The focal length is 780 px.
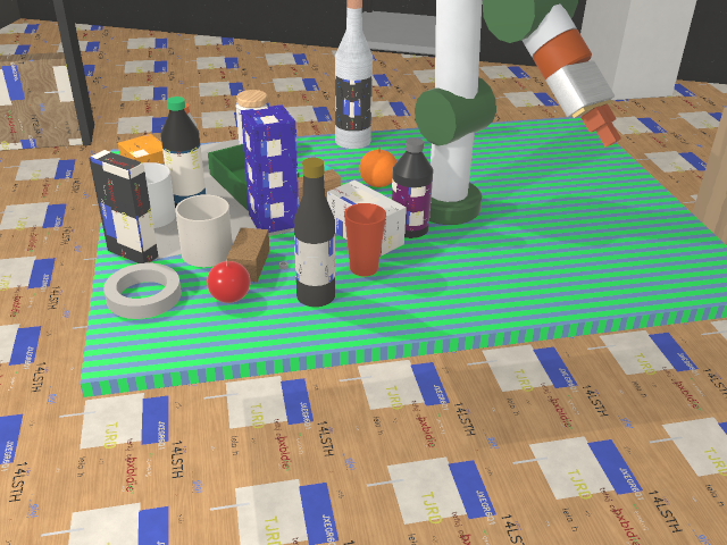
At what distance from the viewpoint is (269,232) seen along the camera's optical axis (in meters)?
1.363

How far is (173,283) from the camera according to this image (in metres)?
1.196

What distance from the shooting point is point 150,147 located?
5.138ft

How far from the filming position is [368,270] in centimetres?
125.5

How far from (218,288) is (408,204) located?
360 mm

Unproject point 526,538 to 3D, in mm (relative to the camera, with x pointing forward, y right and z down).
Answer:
(1774, 371, 606)

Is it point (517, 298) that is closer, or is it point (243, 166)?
point (517, 298)

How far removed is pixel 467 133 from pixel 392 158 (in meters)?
0.199

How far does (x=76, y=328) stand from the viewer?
235.6 cm

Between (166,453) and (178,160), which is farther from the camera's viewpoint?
(166,453)

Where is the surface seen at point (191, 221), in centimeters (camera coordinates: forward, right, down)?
(122.7, -27.1, -7.9)

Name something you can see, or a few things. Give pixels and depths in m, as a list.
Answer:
- box (124, 206): 1.221 m
- bottle (315, 240): 1.123 m

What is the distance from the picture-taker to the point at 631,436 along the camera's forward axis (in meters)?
2.037

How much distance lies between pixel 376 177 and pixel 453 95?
25.1 cm

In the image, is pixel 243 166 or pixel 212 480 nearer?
pixel 243 166

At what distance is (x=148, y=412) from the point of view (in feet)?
6.810

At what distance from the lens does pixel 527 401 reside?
2.137 meters

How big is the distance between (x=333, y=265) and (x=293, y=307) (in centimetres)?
9.1
